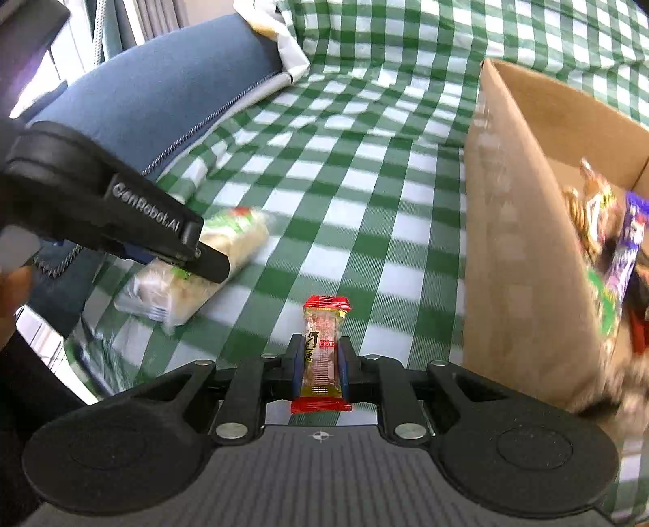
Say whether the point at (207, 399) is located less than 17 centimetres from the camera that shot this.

Yes

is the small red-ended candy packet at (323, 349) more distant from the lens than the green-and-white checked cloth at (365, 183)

No

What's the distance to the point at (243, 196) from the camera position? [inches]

11.7

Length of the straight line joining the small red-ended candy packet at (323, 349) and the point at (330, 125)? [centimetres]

33.0

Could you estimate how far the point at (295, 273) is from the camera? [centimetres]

23.6

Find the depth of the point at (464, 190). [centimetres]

29.3

